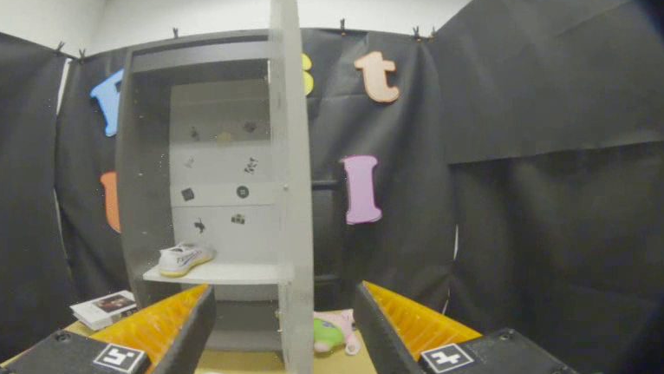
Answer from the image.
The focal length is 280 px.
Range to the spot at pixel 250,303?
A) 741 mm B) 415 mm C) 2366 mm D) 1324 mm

A

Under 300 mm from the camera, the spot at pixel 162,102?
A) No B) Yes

A

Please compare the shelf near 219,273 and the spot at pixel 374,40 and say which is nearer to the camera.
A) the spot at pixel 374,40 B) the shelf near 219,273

B

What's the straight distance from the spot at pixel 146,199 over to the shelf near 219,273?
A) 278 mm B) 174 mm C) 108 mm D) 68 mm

A

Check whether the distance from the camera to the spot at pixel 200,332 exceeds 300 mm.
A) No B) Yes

A

